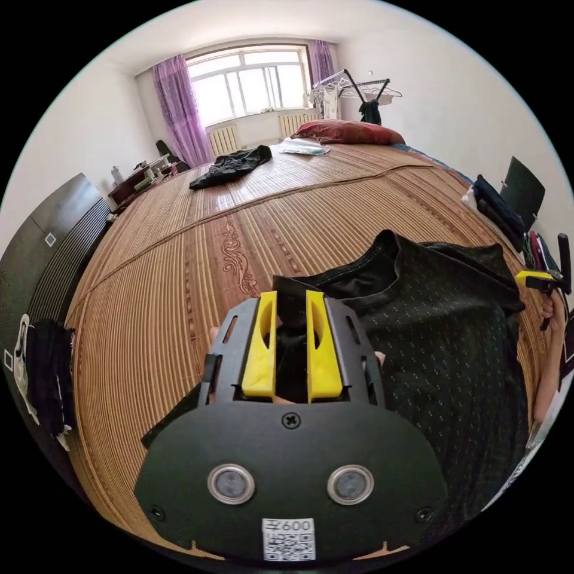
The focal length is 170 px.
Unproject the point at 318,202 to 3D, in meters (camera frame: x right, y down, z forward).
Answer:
(0.094, -0.276, 0.475)

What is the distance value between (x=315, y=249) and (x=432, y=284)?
275 mm

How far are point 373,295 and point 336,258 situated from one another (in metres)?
0.12

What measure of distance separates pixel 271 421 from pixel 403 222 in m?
0.56

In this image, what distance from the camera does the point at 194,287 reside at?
0.35 m

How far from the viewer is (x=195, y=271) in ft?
1.23

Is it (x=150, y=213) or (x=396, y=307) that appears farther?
(x=150, y=213)

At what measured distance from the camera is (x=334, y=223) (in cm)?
41.6

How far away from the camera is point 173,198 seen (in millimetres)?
745

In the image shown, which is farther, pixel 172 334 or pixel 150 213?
pixel 150 213

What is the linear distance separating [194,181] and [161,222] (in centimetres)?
35.8

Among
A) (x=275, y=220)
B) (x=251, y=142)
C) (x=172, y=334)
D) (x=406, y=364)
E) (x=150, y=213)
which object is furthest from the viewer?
(x=251, y=142)

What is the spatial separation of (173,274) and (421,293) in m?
0.58

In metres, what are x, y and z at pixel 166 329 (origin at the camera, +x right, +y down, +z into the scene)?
(-0.264, 0.079, 0.303)

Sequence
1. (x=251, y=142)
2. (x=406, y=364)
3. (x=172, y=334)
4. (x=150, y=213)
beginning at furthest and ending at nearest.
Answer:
(x=251, y=142) > (x=150, y=213) > (x=172, y=334) > (x=406, y=364)

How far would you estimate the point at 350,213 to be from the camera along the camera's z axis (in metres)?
0.43

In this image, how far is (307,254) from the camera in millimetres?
365

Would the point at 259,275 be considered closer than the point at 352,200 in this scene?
Yes

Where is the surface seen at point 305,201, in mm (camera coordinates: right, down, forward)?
(54, -285, 485)

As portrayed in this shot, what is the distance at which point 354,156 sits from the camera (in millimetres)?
695

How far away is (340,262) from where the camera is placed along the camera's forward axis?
34.5cm

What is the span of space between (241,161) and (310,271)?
35.55 inches

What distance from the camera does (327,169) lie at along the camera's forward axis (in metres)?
0.64
